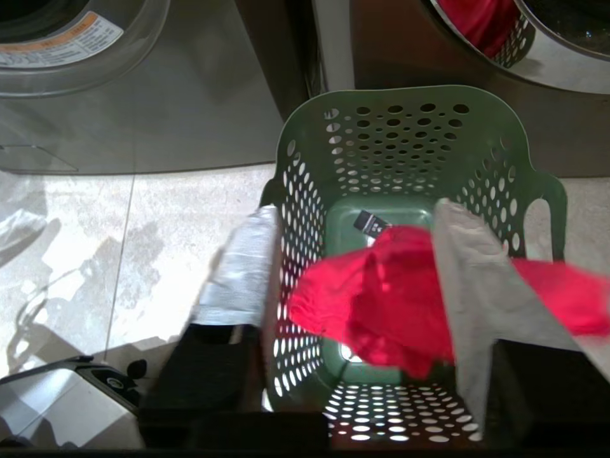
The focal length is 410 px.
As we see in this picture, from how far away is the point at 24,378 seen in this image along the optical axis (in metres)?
0.49

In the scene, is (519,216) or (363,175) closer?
(519,216)

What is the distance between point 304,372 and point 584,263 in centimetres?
50.1

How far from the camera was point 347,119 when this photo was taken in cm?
50.2

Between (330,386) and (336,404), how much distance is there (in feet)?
0.20

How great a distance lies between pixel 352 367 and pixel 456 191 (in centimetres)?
31.6

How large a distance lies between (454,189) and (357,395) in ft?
1.09

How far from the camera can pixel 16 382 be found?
19.26 inches

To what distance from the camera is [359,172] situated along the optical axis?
2.056ft

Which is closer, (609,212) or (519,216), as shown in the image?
(519,216)

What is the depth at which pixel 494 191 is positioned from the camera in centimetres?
48.7

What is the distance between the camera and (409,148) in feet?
1.82

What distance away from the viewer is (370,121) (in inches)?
19.82

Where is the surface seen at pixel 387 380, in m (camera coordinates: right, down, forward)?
(0.126, 0.230, 0.620)

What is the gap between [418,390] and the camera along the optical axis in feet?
1.93

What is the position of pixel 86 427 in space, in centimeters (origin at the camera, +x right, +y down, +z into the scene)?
(-24.4, 22.2, 46.5)
